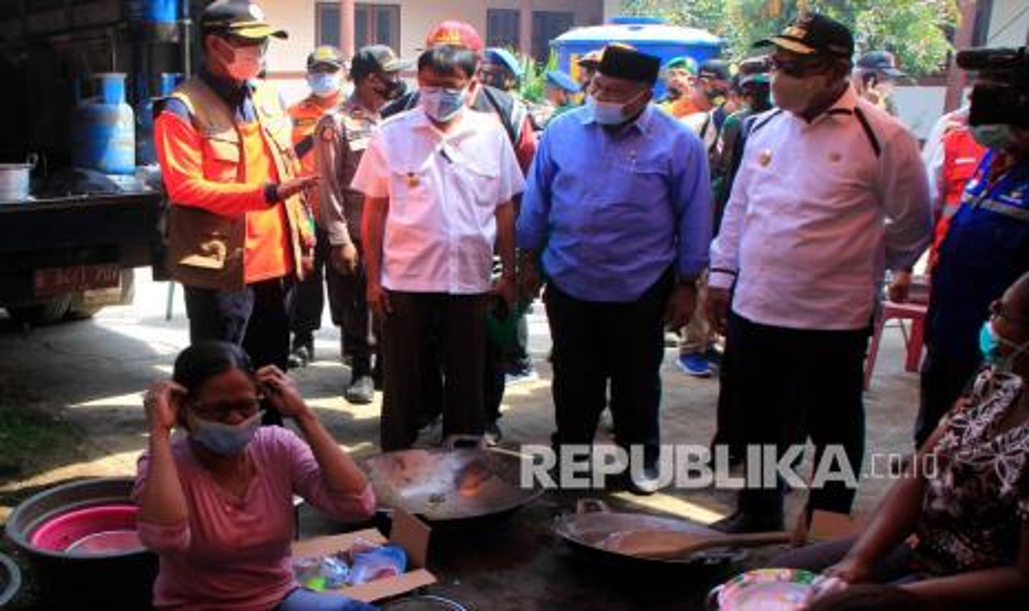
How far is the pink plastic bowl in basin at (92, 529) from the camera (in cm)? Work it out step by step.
Opposite edges: (28, 536), (135, 526)
True size ≈ 35.1 cm
Apparent size = sqrt((135 - 28)^2 + (536 - 526)^2) = 107 px
Focal length ≈ 970 px
Distance from the camera = focal length * true size / apparent size = 970 * 35.1 / 107 = 318.2 cm
